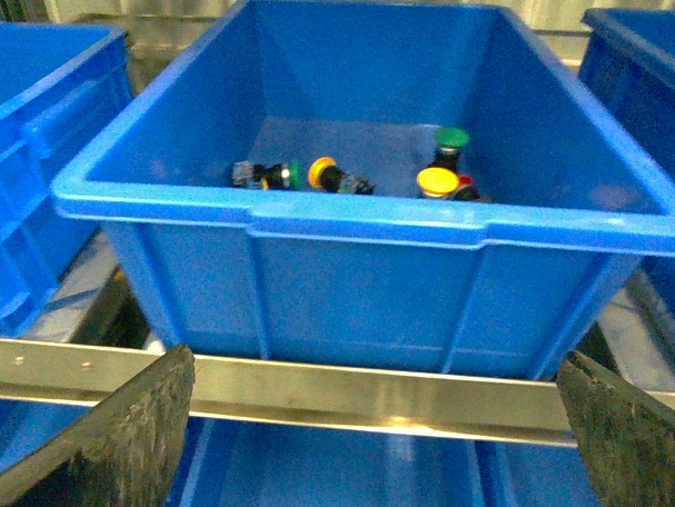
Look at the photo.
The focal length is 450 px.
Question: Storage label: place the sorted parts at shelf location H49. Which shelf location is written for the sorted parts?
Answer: The sorted parts go to shelf location H49.

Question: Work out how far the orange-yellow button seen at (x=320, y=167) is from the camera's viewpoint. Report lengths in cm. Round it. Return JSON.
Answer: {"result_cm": 54}

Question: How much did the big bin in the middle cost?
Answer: I can't tell its price from a photo.

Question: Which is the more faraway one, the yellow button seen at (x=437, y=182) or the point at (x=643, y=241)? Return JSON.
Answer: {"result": "yellow button seen at (x=437, y=182)"}

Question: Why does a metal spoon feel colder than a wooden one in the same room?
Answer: Metal conducts heat away from your hand faster than wood does, so it feels colder.

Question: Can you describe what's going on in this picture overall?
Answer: A large open blue bin sits behind a shiny metal rail, with other blue bins partly visible on both sides. A handful of small dark parts with colorful tops lie inside it. Two dark, textured gripper fingers reach in from the lower corners of the view.

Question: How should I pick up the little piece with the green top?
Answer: Grip it gently by the sides from above, keeping clear of the bin's walls.

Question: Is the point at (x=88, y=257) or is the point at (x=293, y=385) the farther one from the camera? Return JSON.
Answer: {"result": "point at (x=88, y=257)"}

